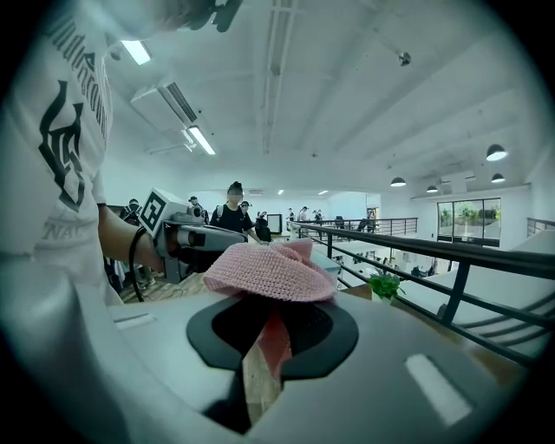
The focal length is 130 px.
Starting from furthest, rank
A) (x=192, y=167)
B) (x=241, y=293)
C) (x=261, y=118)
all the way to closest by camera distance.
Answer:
(x=192, y=167), (x=261, y=118), (x=241, y=293)

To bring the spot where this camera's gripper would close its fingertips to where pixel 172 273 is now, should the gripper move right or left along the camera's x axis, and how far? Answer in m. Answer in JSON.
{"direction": "left", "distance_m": 0.171}

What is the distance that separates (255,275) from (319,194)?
19.742ft

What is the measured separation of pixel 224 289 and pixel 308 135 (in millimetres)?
4430

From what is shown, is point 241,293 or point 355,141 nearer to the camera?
point 241,293

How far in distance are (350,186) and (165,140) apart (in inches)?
253.37

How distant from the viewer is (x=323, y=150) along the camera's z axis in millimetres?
4390

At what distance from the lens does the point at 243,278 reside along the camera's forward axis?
8.3 centimetres

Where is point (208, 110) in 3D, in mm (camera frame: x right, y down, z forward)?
(-1505, -2331, 2156)

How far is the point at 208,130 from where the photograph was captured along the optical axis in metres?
2.806

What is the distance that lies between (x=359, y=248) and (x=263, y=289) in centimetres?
579.0

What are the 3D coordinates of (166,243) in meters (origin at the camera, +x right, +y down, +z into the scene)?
(-0.171, 0.038, 0.162)

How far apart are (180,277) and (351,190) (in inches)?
232.47

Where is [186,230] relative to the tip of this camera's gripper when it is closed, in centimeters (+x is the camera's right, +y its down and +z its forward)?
(-12.8, -3.6, 6.4)

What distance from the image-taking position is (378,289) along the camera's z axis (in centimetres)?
46.2

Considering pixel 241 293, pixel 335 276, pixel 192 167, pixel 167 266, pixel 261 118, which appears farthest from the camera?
pixel 192 167

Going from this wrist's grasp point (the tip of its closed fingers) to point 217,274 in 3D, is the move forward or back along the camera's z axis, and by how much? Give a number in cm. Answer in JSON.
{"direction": "back", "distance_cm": 2.0}

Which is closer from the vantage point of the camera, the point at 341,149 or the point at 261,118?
the point at 261,118

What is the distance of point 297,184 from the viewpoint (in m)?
4.683

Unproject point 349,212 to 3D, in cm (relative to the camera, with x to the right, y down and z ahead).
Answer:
(337.5, -27.0, 583.3)

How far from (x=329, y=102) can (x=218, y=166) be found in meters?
3.866

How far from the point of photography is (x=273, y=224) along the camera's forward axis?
309.1 centimetres

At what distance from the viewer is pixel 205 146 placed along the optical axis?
2681mm

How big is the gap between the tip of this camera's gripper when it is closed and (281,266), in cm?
3.1

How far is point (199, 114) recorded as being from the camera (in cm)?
217.9

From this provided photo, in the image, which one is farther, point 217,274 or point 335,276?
point 335,276

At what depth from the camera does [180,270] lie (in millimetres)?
182
